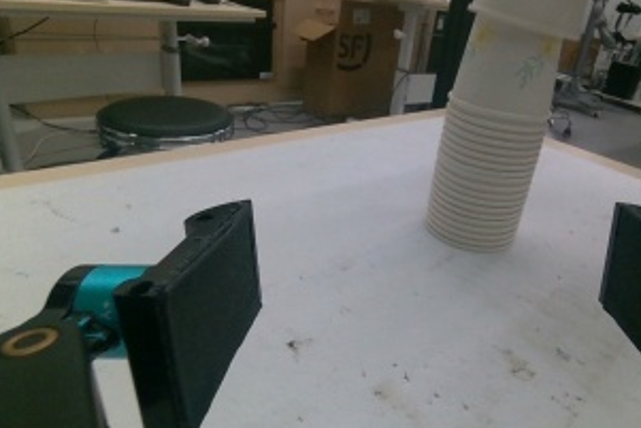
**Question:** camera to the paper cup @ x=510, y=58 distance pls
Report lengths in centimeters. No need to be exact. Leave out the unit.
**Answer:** 28

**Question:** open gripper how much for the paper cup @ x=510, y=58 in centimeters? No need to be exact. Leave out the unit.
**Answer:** 6

